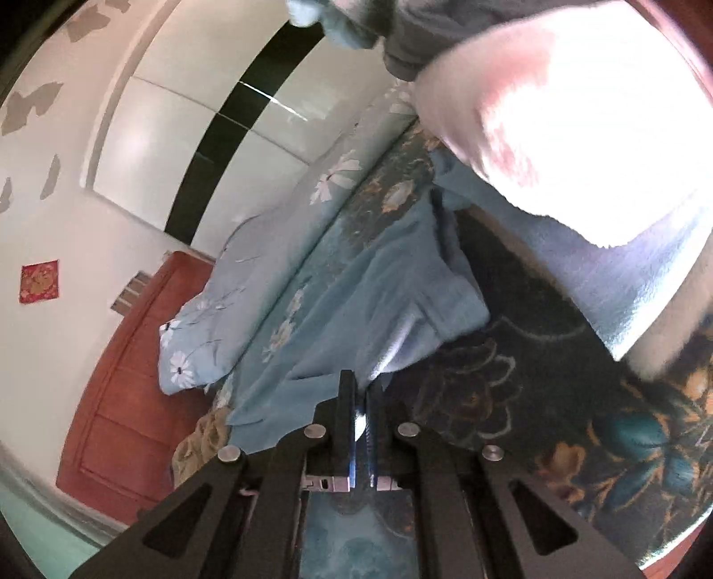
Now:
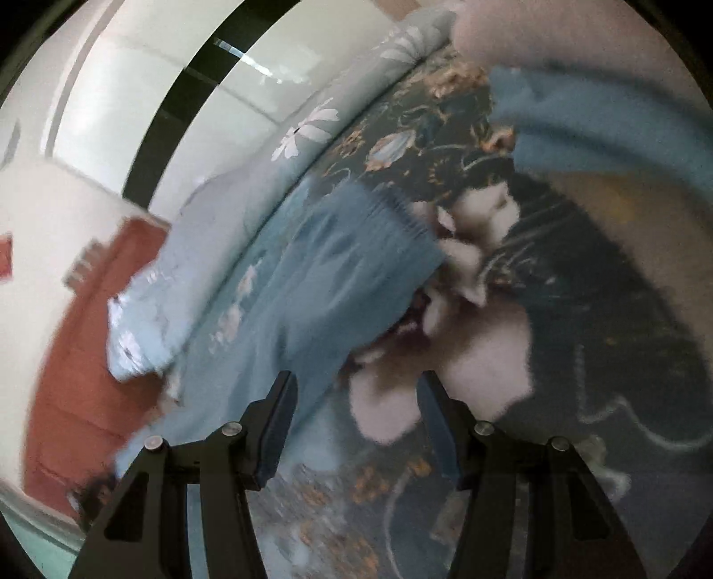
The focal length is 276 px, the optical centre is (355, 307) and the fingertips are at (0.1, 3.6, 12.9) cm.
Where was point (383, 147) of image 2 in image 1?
[394, 193]
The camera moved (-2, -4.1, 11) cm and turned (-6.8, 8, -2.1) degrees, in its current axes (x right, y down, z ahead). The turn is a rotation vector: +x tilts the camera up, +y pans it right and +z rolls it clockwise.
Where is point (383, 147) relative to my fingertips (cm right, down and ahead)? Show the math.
In image 1: (394, 193)
Lens distortion: significant, but it mostly cancels in the depth
Without the rotation = (394, 193) rotated by (6.8, -8, 2.1) degrees = (361, 155)
Shift in x = 361 - 383 = -22 px
Pixels from centre = 361 - 355 = 6 px
Depth = (focal length × move right - pixels from centre × move ahead) / shift = (276 × (-2) - 6 × 11) / (-22) = (-552 - 66) / (-22) = -618 / (-22) = 28.1 cm
Right of the camera ≈ 3.2 cm
Down from the camera ≈ -18.6 cm
From the fingertips = (right, down, depth) - fingertips = (3.2, -18.6, 28.1) - (0.1, 3.6, 12.9) = (3.1, -22.2, 15.2) cm
Between the fingers? no
